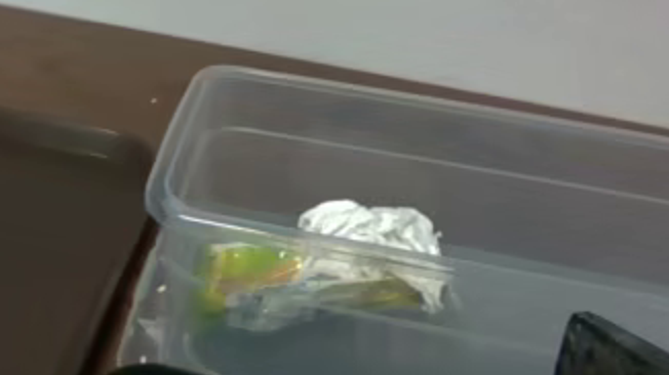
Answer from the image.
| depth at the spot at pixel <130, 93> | 498 mm |
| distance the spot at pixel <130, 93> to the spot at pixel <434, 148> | 257 mm |
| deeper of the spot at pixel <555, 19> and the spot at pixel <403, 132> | The spot at pixel <555, 19> |
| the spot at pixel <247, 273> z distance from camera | 287 mm |
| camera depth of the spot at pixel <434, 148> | 357 mm |
